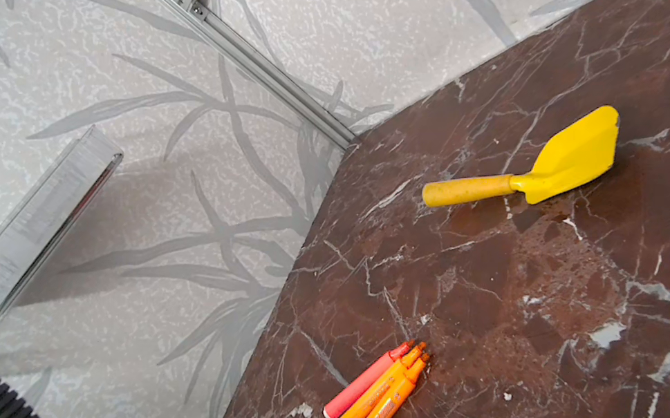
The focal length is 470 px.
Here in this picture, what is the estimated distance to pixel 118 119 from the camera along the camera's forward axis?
0.754 metres

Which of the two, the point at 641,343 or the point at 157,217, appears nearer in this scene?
the point at 641,343

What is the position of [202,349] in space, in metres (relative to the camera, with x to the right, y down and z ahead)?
(-0.221, 0.217, 0.764)

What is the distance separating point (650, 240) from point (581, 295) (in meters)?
0.055

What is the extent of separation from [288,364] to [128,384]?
268 mm

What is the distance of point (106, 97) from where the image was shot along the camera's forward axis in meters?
0.749

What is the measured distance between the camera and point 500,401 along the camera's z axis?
1.122 feet

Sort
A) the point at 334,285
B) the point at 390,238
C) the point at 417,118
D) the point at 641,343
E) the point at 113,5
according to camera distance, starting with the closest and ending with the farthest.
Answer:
the point at 641,343 < the point at 390,238 < the point at 334,285 < the point at 417,118 < the point at 113,5

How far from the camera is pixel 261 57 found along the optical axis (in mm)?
878

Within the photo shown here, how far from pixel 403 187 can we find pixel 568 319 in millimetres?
328

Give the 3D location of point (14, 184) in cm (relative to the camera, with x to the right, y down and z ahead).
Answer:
(-47.1, -3.3, 66.2)

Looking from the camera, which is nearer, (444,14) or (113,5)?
(444,14)

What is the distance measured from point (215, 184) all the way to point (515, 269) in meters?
0.568

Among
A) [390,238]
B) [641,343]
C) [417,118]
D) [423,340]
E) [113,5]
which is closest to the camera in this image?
[641,343]

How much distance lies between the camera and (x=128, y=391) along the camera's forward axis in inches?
27.47

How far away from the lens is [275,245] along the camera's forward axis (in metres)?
0.863

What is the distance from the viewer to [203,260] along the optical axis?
79.0 centimetres

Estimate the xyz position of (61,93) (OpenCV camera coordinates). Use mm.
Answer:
(-433, -170, 714)

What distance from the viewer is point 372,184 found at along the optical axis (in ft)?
2.389

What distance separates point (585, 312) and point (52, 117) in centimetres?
74.3

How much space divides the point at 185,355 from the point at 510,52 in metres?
0.637

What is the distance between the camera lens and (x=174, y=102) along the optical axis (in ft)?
2.648
